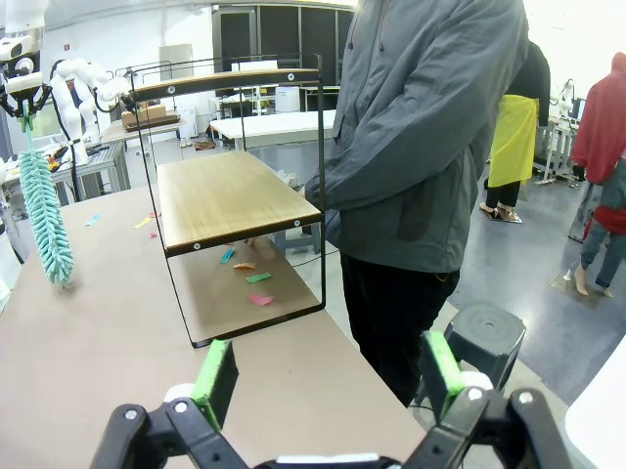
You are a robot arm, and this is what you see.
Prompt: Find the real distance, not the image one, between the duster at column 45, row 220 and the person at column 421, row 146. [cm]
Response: roughly 66.5cm

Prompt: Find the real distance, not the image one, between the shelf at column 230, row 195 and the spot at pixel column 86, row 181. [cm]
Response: roughly 211.7cm

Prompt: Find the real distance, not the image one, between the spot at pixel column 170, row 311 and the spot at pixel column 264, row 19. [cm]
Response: roughly 700.0cm

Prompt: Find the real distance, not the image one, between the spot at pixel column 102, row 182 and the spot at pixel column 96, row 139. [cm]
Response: roughly 63.3cm

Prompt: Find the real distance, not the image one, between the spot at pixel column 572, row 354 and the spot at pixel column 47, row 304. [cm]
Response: roughly 194.8cm

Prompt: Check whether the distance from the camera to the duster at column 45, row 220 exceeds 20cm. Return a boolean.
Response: true

